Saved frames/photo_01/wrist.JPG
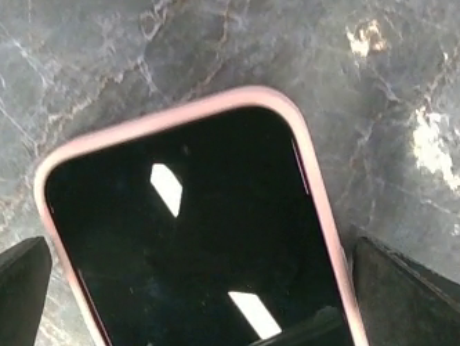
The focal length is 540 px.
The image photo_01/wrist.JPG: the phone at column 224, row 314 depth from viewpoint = 15.3 centimetres
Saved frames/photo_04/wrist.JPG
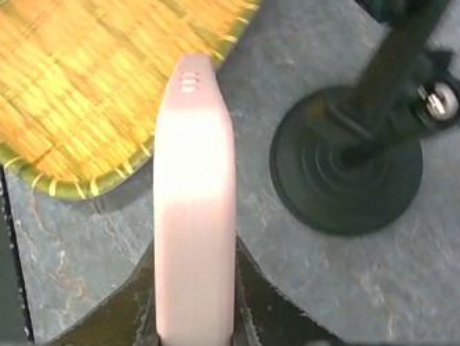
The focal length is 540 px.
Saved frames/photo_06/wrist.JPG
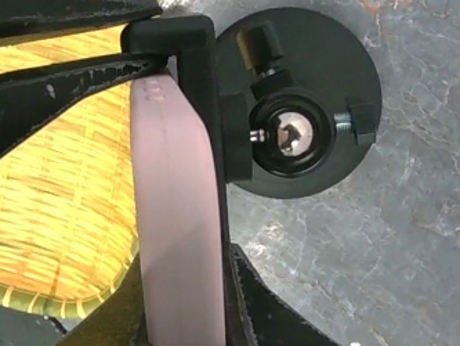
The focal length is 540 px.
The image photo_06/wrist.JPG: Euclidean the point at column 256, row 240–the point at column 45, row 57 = 17.4 centimetres
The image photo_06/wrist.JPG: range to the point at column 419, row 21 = 31.6 centimetres
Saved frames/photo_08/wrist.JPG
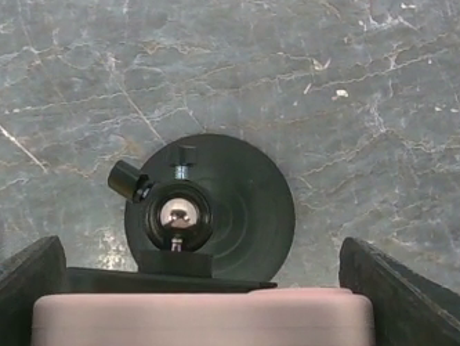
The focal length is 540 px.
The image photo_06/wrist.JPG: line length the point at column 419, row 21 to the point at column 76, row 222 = 24.5 centimetres
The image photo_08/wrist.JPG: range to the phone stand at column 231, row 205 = 34.9 centimetres
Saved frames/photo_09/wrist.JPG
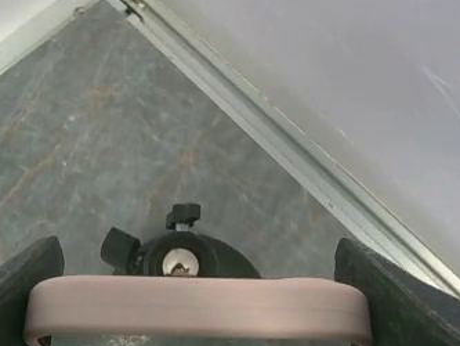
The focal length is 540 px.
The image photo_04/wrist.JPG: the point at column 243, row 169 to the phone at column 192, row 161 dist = 32.9 centimetres
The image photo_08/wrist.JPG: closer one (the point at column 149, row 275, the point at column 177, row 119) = the point at column 149, row 275
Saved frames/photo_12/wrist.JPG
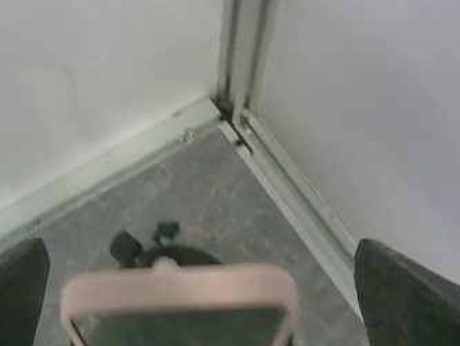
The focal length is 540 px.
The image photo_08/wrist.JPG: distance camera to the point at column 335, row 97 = 37.2 centimetres
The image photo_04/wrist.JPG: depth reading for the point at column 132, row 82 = 39.8 centimetres
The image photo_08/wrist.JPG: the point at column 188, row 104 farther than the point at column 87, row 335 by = 26.5 centimetres
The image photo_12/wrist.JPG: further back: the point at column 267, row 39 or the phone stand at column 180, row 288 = the point at column 267, row 39
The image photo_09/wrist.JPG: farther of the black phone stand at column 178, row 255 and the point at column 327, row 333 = the black phone stand at column 178, row 255
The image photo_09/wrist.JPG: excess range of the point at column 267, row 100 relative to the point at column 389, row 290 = 35.1 centimetres
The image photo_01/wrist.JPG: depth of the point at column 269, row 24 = 13.7 centimetres
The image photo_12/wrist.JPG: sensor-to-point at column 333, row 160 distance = 41.2 centimetres
